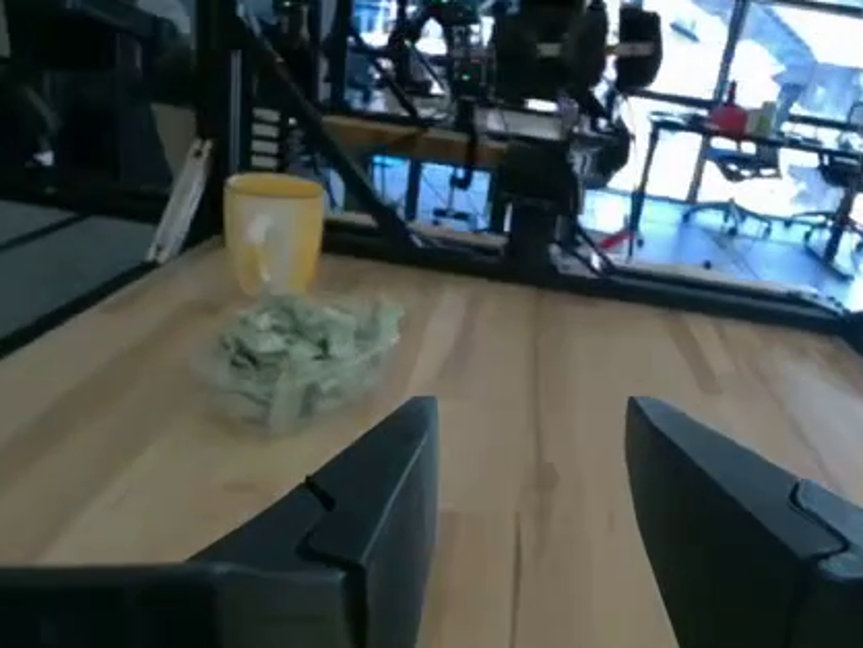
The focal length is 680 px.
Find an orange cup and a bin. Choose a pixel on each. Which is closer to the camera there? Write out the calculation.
Orange cup: pixel (273, 230), depth ≈ 56.5 cm
Bin: pixel (300, 364), depth ≈ 42.1 cm
Comparison: 42.1 < 56.5
Closer to the camera: bin
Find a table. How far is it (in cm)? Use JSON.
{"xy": [694, 364], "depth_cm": 62.7}
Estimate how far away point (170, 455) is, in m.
0.39
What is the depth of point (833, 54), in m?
4.05
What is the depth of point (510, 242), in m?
0.76
